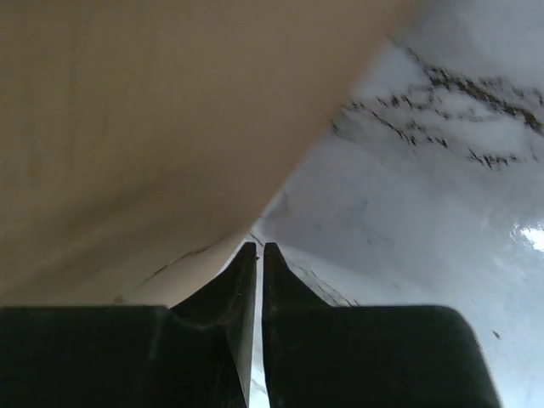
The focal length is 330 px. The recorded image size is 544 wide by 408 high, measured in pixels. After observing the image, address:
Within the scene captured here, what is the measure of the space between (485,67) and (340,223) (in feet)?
0.231

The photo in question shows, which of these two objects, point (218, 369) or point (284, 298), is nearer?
point (218, 369)

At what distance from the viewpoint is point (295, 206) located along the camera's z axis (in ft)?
0.466

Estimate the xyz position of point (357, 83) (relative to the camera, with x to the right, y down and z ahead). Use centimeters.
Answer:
(2.6, -3.9, 10.6)

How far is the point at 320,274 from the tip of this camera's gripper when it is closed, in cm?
3.0

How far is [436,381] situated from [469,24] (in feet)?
0.295

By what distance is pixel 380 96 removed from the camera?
0.341 ft

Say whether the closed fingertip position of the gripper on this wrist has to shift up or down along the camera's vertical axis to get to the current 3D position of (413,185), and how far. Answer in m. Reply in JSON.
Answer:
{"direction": "up", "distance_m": 0.026}

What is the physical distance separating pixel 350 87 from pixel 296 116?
21 mm

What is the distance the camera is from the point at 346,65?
103mm

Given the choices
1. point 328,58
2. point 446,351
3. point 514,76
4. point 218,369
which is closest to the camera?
point 446,351

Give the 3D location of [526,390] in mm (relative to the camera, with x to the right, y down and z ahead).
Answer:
(92, 67, 121)

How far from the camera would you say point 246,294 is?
0.361ft

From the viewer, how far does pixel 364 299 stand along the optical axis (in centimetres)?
14.4

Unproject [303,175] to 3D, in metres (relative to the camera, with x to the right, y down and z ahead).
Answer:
(0.011, -0.012, 0.133)

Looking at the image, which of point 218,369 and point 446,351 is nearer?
point 446,351

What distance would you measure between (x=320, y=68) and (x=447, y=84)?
38 mm

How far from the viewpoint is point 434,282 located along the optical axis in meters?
0.122

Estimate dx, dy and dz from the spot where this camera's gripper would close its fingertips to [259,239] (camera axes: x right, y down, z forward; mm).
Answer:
(-1, -3, 14)

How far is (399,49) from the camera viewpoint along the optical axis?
0.095m

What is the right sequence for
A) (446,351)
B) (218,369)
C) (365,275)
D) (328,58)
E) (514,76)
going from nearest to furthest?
(446,351), (218,369), (514,76), (328,58), (365,275)

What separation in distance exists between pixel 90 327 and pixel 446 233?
10.9 cm

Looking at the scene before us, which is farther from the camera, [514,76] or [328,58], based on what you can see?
[328,58]

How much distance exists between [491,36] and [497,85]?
12 millimetres

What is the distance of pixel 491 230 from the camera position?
10.3 centimetres

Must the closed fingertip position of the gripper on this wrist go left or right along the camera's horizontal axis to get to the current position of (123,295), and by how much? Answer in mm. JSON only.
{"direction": "left", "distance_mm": 56}

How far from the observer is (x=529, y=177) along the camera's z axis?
91 mm
